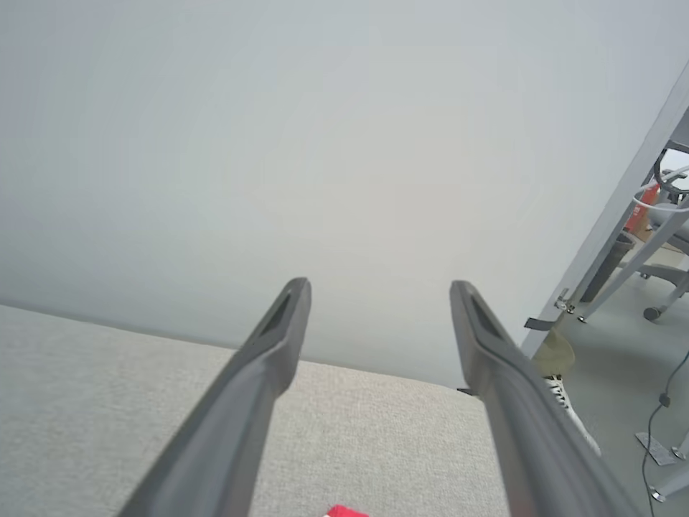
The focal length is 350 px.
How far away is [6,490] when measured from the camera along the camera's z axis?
230mm

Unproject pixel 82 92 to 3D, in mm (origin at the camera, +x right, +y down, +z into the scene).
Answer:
(-289, -183, 396)

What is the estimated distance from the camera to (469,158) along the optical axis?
41.1cm

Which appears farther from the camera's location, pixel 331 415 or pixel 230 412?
pixel 331 415

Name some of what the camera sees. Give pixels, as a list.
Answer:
- desk leg (654, 243)
- garment (344, 511)

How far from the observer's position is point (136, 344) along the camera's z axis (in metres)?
0.374

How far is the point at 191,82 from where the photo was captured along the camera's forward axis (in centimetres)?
38.5

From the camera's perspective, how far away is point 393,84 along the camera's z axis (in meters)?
0.374

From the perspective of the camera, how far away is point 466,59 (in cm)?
35.4

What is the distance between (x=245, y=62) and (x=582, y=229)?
0.458 m

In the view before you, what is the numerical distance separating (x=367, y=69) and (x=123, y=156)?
0.302m

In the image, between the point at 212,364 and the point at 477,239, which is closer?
the point at 212,364

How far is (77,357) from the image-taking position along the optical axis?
340 millimetres

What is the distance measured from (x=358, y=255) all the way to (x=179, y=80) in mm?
290

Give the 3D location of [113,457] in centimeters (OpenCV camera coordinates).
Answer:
(-17.2, 14.8, 26.6)

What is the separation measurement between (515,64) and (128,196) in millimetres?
476

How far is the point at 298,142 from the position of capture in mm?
413

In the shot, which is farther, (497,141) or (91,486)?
(497,141)
